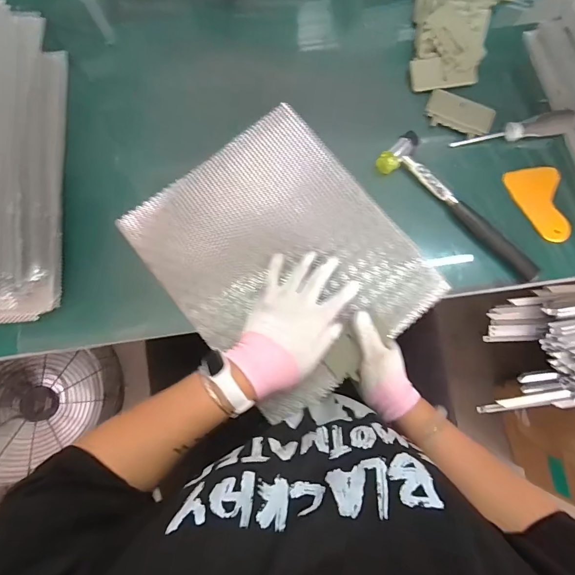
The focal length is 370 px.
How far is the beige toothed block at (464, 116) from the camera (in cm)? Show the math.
Edges: (426, 103), (491, 128)
Physical size: about 9.2 cm
Apparent size = sqrt((491 - 426)^2 + (128 - 103)^2) = 70 px
Depth = focal length * physical size / apparent size = 370 * 9.2 / 70 = 48.6 cm
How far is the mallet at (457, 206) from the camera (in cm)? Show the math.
Edges: (398, 138), (529, 281)
Physical size: about 24.6 cm
Apparent size = sqrt((529 - 398)^2 + (281 - 138)^2) = 194 px
Depth = focal length * physical size / apparent size = 370 * 24.6 / 194 = 46.9 cm
